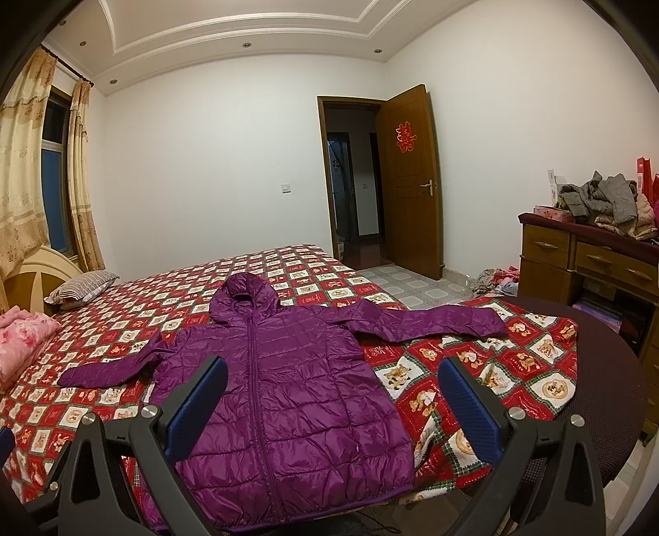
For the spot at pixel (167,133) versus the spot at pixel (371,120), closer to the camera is the spot at pixel (167,133).
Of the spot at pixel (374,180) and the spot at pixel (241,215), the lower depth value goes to the spot at pixel (241,215).
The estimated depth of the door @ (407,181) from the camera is 266 centimetres.
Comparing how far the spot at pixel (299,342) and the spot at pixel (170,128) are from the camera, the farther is the spot at pixel (170,128).
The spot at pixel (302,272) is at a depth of 114 centimetres.
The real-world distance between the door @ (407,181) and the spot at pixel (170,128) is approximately 275 centimetres.
